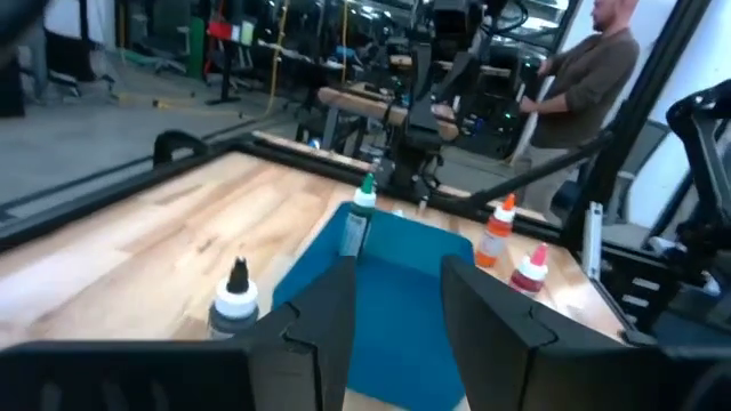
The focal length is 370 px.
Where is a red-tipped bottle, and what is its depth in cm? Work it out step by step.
Pixel: (529, 275)
Opposite edges: (521, 261), (546, 274)
Apparent size = √((546 − 521)² + (274 − 261)²) = 28 px
Actual size ≈ 3.0 cm
Depth = focal length × actual size / apparent size = 370 × 3.0 / 28 = 39.6 cm
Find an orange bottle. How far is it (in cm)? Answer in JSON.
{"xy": [498, 228], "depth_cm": 57.2}
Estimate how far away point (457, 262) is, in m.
0.098
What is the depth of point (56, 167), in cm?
217.0
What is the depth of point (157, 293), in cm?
36.6
